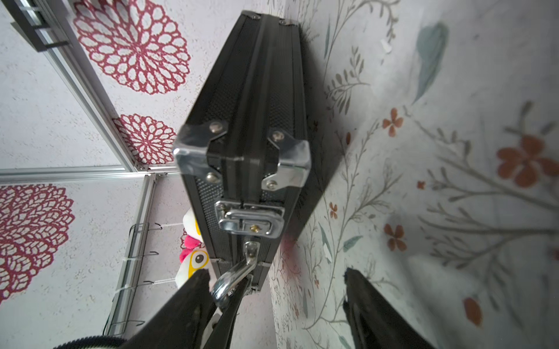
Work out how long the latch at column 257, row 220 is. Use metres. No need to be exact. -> 0.04
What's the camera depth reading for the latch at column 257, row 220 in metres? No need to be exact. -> 0.12
